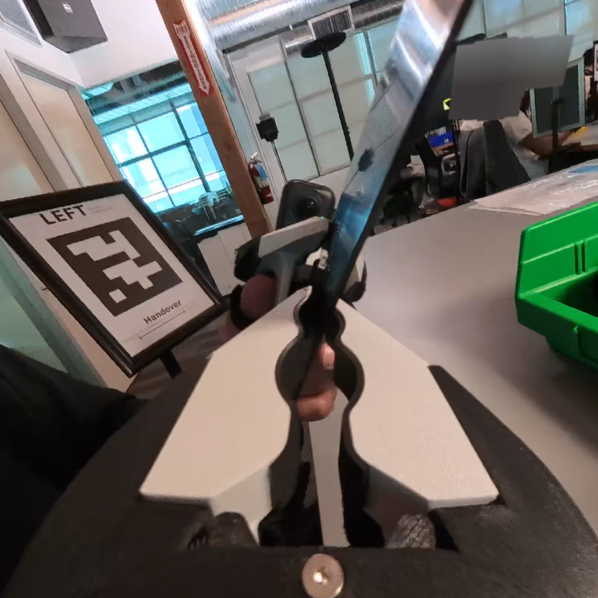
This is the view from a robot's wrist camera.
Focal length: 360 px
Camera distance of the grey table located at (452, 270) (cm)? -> 50.8 centimetres.
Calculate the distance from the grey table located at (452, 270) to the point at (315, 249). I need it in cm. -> Estimated: 39.5 centimetres.
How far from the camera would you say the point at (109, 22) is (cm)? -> It's 390.7 centimetres away.
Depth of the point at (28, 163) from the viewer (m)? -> That's 2.822 metres.
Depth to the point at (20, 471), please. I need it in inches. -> 12.1 inches, roughly.
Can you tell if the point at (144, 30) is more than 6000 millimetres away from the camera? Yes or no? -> No.
